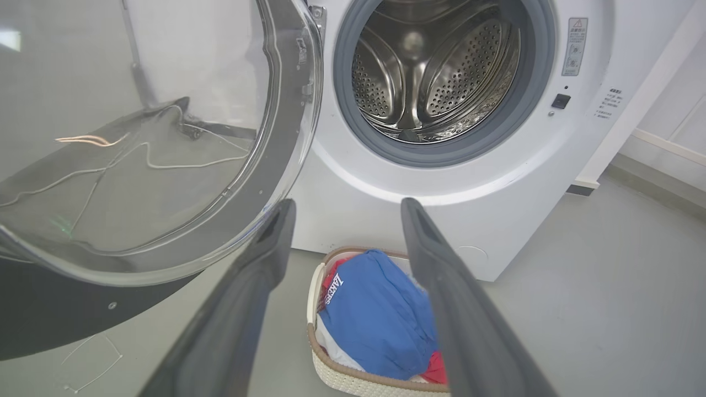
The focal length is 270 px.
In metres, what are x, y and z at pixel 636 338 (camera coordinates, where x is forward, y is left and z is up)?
(0.642, -0.731, -0.380)

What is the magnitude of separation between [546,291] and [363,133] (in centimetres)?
68.8

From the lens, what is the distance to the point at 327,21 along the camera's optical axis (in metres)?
0.407

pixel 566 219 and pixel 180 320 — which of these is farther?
pixel 566 219

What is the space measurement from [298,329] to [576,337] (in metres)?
0.667

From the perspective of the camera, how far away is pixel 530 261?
820 millimetres

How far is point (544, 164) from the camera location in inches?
18.91

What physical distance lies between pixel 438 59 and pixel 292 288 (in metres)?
0.717

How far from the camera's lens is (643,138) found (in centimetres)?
137.9

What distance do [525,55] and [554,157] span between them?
18.6cm

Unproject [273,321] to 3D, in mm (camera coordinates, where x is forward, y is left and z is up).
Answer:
(564, 161, -274)

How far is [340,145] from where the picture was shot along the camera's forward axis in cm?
52.4

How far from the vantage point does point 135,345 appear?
1.614 feet

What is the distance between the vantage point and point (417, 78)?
79.2 cm

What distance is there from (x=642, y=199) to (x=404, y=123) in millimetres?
1301

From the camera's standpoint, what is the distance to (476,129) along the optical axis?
506mm

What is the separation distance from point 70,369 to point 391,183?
673mm

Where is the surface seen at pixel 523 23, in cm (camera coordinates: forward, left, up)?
(39.1, -25.9, 24.9)

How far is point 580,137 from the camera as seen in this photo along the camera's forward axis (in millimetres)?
445

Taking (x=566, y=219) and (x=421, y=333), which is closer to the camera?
(x=421, y=333)

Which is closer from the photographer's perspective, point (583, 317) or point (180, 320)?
point (180, 320)

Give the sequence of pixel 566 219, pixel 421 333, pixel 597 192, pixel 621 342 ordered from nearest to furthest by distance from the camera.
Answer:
pixel 421 333
pixel 621 342
pixel 566 219
pixel 597 192

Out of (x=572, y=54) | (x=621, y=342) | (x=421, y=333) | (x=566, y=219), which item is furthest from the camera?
(x=566, y=219)
